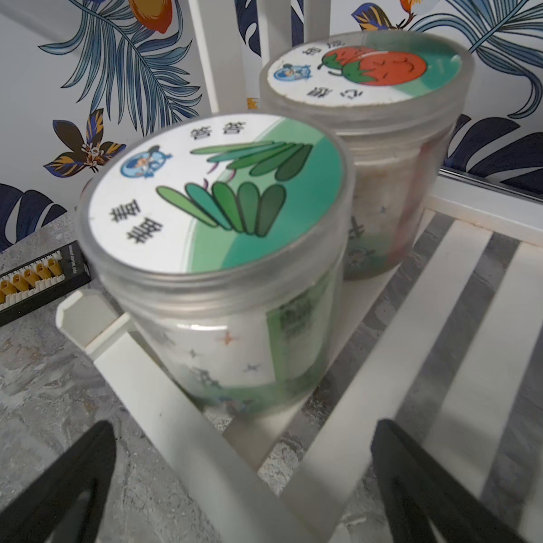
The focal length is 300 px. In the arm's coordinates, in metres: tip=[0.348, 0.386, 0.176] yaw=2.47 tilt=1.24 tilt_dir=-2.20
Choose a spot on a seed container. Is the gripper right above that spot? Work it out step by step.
Seed container: pixel (216, 264)
Going straight down, the gripper lands at: (257, 461)
Offset right in the picture: about -0.001 m
Offset up in the picture: about 0.019 m
Picture right, in the arm's axes = (cos(yaw), sin(yaw)) = (cos(2.47), sin(2.47)) = (-0.783, 0.622)
Picture up, in the arm's axes = (-sin(yaw), cos(yaw)) = (-0.622, -0.783)
Move = offset right * picture right + offset up * picture up = -0.001 * (-0.783, 0.622) + 0.019 * (-0.622, -0.783) = (-0.011, -0.015) m
Goal = tip + move = (0.348, 0.386) + (-0.011, -0.015) = (0.337, 0.371) m
Distance to move = sqrt((-0.011)^2 + (-0.015)^2) = 0.019 m
Lined up (within 0.02 m)? 0.019 < 0.02, so yes
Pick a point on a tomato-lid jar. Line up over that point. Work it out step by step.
Tomato-lid jar: pixel (367, 81)
Going straight down, the gripper lands at: (257, 461)
Offset right in the picture: about 0.053 m
Offset up in the picture: about 0.099 m
Picture right, in the arm's axes = (cos(yaw), sin(yaw)) = (cos(2.47), sin(2.47)) = (-0.783, 0.622)
Picture up, in the arm's axes = (-sin(yaw), cos(yaw)) = (-0.622, -0.783)
Move = offset right * picture right + offset up * picture up = 0.053 * (-0.783, 0.622) + 0.099 * (-0.622, -0.783) = (-0.103, -0.045) m
Goal = tip + move = (0.348, 0.386) + (-0.103, -0.045) = (0.245, 0.341) m
Distance to move = sqrt((-0.103)^2 + (-0.045)^2) = 0.112 m
Lined up before moving (within 0.02 m)? 0.112 >= 0.02, so no
